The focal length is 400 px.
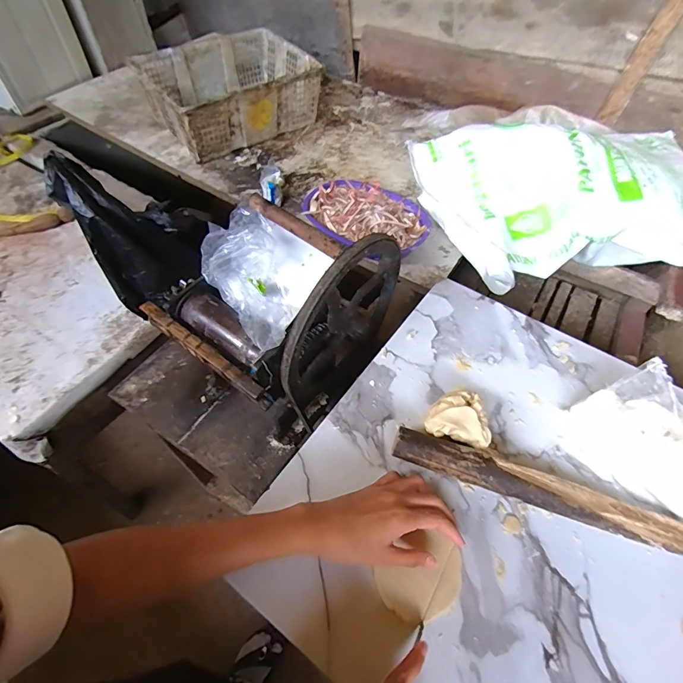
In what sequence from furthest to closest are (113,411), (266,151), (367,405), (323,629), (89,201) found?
(266,151), (113,411), (89,201), (367,405), (323,629)

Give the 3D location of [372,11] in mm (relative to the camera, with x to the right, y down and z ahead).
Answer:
(104, -1098, 1318)

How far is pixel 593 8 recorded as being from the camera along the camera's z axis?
104.5 cm

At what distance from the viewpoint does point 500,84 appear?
1.253 m

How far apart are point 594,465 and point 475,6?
135.3 cm

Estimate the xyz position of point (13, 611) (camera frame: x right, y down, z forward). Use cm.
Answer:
(-20.2, 16.6, 24.4)

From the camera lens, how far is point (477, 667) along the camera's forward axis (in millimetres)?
343

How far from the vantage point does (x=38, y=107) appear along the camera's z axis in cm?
123.7

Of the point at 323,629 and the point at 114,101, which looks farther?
the point at 114,101

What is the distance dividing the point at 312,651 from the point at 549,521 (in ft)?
0.875

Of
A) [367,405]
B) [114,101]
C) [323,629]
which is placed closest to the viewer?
[323,629]

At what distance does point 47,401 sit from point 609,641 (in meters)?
0.893

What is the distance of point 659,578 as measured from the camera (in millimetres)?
383

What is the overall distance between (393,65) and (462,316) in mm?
1234

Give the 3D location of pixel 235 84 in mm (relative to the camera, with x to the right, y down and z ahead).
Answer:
(-367, -892, 1372)

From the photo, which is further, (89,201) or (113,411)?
(113,411)

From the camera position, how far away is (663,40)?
103.2 centimetres

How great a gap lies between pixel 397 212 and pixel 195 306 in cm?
55.3

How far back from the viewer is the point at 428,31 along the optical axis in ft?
4.086

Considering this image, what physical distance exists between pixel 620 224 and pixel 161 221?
93.7 cm

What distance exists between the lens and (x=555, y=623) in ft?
1.191

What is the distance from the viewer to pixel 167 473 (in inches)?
51.98
